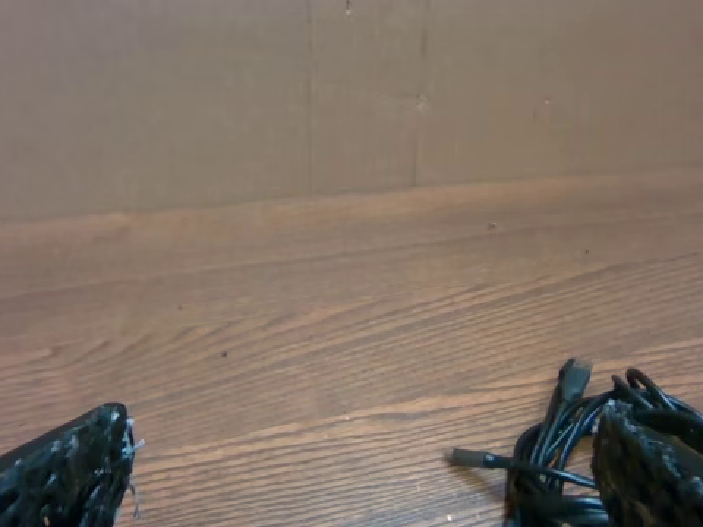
Say the depth of the brown cardboard wall near (341, 88). Report lengths in cm. Digits only.

59

Say how far the brown cardboard wall near (341, 88) is from the spot at (37, 147). Report lengths in cm. Digits only.

35

Depth of the spot at (582, 461) from the viewer? Report lengths in cm. Digits only.

28

Along the viewing direction, how far away is the spot at (637, 145)? Report lengths in cm. Digits only.

74

Is the spot at (112, 327) less than 20 centimeters away from where the picture was taken? Reply YES or NO.

NO

